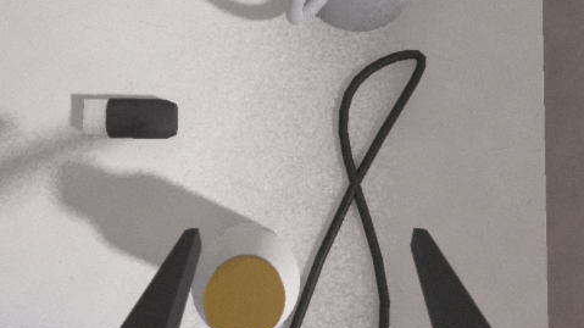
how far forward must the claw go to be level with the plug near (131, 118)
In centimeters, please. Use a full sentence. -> The axial distance from the jaws to the plug near (131, 118) is 12.3 cm.
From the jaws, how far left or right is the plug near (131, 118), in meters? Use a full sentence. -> Centering the tool tip on the plug near (131, 118) calls for a sideways translation of 0.105 m left.
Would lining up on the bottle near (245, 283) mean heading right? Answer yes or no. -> No.
